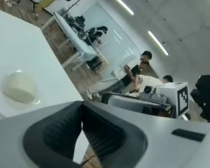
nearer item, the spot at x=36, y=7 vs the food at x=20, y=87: the food at x=20, y=87
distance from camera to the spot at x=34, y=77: 10.5 inches
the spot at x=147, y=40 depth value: 180.6 inches
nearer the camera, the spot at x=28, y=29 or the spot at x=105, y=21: the spot at x=28, y=29
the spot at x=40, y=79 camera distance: 11.5 inches
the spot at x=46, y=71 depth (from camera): 13.5 inches
